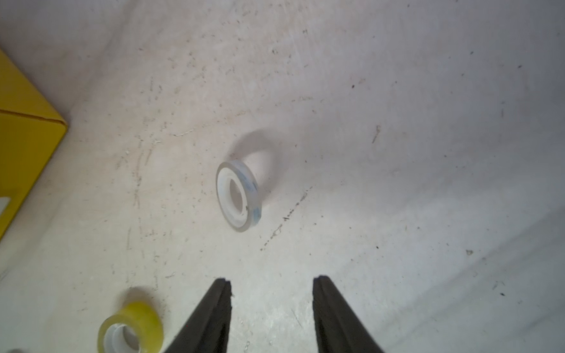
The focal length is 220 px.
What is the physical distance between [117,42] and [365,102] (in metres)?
0.22

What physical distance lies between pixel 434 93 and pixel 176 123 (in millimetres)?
192

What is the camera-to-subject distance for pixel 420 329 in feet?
0.51

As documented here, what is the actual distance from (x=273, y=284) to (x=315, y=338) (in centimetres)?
4.5

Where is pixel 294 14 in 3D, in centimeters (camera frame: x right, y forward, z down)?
(0.9, 15.8, -11.4)

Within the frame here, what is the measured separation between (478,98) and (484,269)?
0.331 ft

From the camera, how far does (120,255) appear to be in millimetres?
189

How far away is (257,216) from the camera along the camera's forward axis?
0.15m

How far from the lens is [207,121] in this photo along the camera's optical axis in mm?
172

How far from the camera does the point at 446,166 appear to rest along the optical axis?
5.80 inches

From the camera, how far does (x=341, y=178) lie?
0.517 ft

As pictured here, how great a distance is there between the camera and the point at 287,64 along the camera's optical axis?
0.525 ft

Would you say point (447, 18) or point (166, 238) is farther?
point (166, 238)

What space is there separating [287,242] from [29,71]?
0.30 meters

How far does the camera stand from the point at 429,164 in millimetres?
149

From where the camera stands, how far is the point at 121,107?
0.602 feet

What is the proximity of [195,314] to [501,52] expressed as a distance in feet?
0.70

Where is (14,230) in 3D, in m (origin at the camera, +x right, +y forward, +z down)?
(-0.276, 0.207, 0.052)

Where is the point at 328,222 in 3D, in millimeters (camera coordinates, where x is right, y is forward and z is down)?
(33, 160, 30)

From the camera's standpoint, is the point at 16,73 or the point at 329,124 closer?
the point at 329,124
